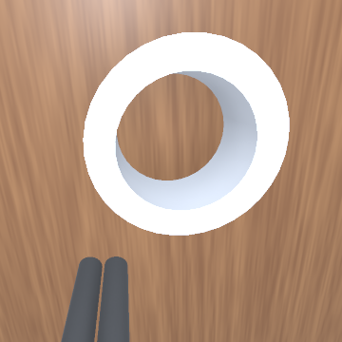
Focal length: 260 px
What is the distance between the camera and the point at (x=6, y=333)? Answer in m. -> 0.220
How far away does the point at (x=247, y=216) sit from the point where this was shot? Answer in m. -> 0.222
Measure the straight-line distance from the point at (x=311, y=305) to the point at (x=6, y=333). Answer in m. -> 0.285
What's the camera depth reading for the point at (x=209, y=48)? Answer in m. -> 0.128
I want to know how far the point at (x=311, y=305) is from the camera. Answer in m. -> 0.266
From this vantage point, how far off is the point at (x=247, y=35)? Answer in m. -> 0.176
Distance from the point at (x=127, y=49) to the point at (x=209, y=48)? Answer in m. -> 0.061
